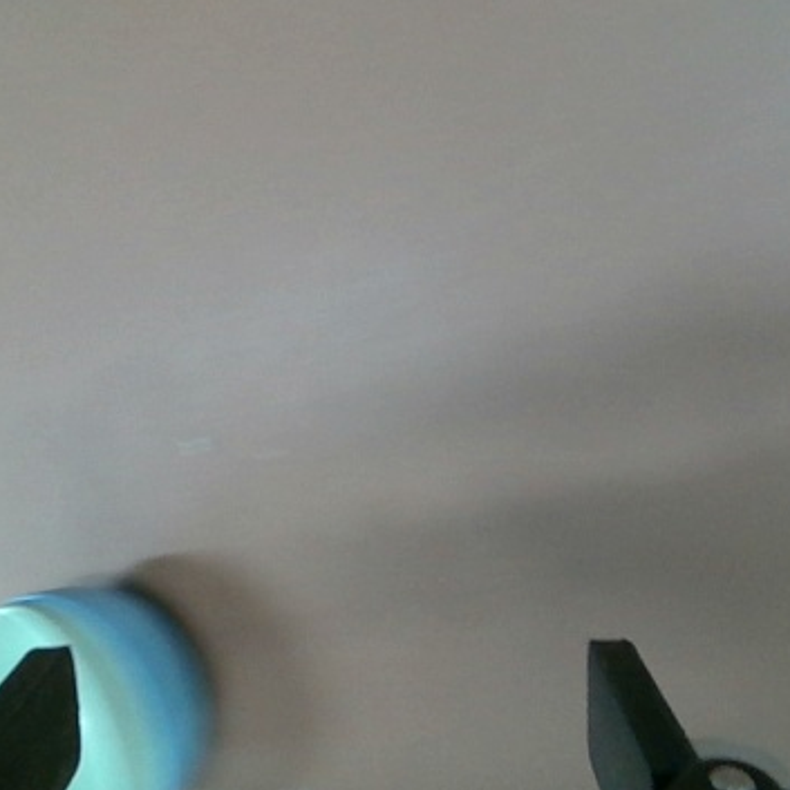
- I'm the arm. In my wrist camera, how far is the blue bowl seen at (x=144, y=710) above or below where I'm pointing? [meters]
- Down by 0.138 m.
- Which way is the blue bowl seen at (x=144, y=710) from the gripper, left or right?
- Left.
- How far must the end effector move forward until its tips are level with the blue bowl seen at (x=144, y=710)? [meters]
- 0.224 m.
